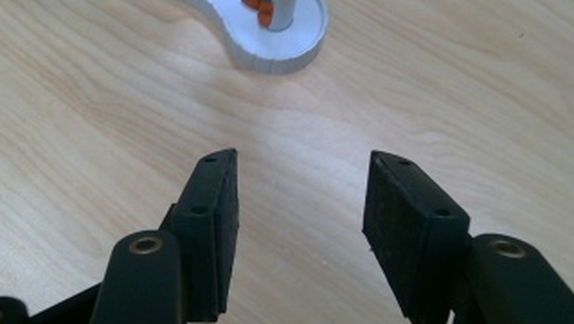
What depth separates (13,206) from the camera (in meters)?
0.183

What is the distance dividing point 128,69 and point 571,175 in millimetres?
257

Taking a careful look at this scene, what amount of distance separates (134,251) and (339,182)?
0.153 m

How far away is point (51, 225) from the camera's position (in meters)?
0.183

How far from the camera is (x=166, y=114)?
0.679 feet

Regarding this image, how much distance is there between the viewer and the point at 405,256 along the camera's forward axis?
8.1cm

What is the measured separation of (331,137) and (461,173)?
0.246ft

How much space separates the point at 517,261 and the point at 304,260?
13.6 cm

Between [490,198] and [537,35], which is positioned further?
[537,35]

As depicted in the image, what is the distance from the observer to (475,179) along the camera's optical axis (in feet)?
0.724

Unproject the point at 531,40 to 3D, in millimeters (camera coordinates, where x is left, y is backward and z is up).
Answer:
(-155, -254, 77)

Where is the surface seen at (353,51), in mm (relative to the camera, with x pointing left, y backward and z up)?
(-39, -234, 65)

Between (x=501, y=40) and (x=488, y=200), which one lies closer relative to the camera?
(x=488, y=200)

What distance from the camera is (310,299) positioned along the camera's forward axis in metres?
0.190

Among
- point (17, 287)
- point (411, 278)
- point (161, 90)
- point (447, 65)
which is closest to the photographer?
point (411, 278)

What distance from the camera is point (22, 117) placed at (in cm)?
19.6

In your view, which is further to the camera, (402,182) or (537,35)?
(537,35)

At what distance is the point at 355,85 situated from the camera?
8.94 inches

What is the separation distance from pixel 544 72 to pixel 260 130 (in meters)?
0.181

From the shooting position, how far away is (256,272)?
0.190m

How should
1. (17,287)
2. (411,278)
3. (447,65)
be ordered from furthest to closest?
1. (447,65)
2. (17,287)
3. (411,278)

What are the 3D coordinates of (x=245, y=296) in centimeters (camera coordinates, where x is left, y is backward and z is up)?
(2.0, -18.6, -6.5)

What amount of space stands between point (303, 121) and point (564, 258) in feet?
0.521
